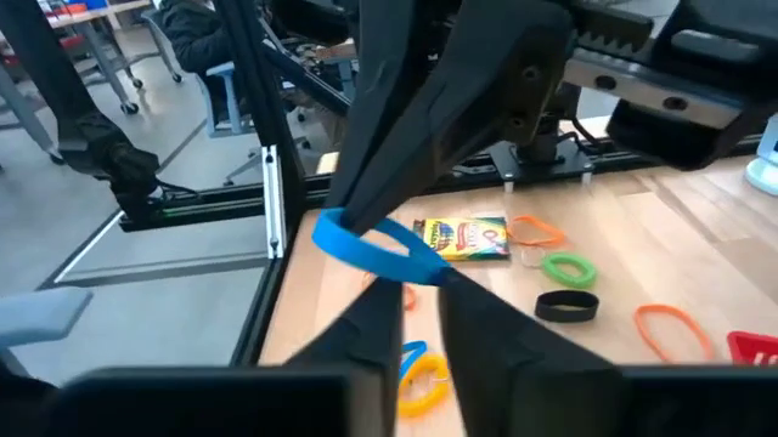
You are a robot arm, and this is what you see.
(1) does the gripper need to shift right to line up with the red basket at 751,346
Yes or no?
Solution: Yes.
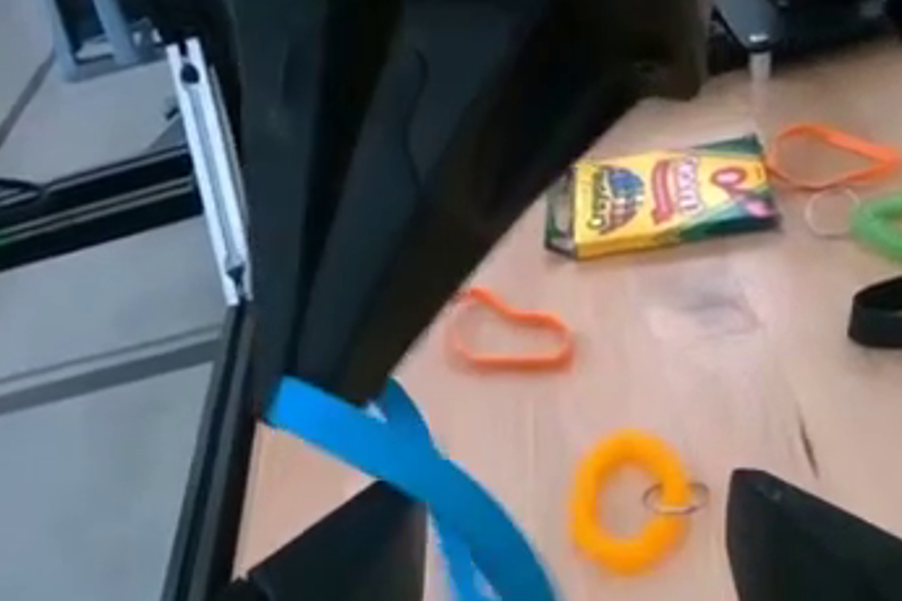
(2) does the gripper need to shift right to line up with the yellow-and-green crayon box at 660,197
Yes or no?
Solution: Yes.
